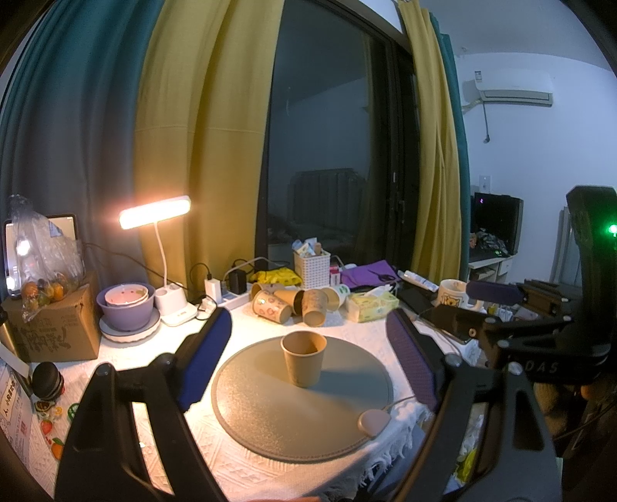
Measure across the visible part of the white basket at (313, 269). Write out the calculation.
True span ≈ 11.3 cm
Edge pixels: (295, 271), (329, 269)
Span in the image = sqrt((329 - 295)^2 + (271 - 269)^2) = 34 px
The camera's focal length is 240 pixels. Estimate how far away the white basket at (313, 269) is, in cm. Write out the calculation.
Distance = focal length * true span / span in the image = 240 * 11.3 / 34 = 79.8 cm
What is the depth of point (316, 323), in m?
0.56
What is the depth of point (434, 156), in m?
1.09
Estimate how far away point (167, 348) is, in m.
0.42
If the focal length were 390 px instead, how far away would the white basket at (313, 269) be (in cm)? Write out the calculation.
Distance = focal length * true span / span in the image = 390 * 11.3 / 34 = 129.6 cm
